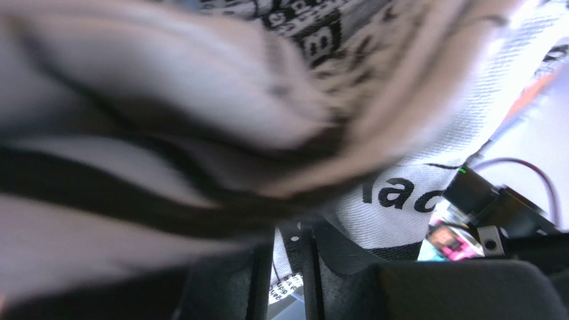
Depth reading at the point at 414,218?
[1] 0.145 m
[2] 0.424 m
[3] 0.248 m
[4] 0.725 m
1
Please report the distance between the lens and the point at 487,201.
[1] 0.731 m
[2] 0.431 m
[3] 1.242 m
2
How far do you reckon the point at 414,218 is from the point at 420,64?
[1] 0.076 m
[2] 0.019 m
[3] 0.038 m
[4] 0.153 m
1
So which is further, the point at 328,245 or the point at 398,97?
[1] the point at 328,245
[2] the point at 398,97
2
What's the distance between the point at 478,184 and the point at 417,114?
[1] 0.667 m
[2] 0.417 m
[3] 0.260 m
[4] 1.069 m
2
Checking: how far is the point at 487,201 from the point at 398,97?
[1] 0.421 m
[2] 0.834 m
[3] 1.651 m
1
